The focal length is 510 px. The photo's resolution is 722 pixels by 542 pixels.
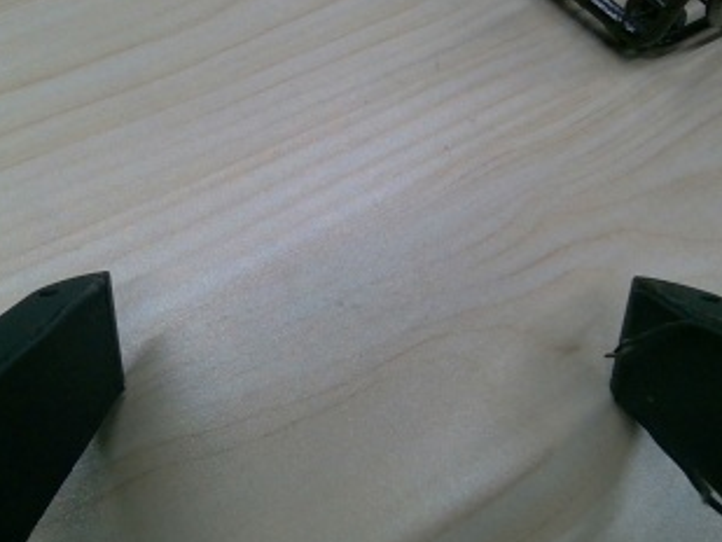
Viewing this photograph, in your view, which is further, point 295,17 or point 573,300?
point 295,17

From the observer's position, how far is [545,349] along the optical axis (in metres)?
0.103

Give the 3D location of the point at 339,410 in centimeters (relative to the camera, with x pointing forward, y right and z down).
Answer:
(9.5, -0.4, 2.6)

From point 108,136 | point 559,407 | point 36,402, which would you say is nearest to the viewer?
point 36,402

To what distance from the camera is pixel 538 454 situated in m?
0.094

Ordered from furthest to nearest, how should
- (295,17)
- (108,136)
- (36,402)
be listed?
(295,17), (108,136), (36,402)

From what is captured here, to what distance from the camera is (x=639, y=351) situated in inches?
3.12

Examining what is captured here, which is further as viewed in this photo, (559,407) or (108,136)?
(108,136)

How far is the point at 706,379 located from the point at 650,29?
0.336 ft

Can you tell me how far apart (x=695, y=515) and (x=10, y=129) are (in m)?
0.166

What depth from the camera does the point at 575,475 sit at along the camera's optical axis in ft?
0.305

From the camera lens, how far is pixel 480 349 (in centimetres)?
10.2

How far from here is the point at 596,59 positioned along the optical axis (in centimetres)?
13.9

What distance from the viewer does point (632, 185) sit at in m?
0.122

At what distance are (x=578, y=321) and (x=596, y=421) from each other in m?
0.020

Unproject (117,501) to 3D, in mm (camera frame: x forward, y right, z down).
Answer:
(85, -43, 40)

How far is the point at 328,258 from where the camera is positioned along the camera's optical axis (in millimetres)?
109

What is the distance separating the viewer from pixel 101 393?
3.04 inches

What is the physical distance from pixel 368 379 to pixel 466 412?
0.019m

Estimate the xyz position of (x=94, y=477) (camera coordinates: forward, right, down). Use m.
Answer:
(0.087, -0.048, 0.037)

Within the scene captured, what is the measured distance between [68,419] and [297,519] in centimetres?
4.1

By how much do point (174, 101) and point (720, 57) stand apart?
0.144 metres

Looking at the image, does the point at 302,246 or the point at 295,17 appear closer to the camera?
the point at 302,246
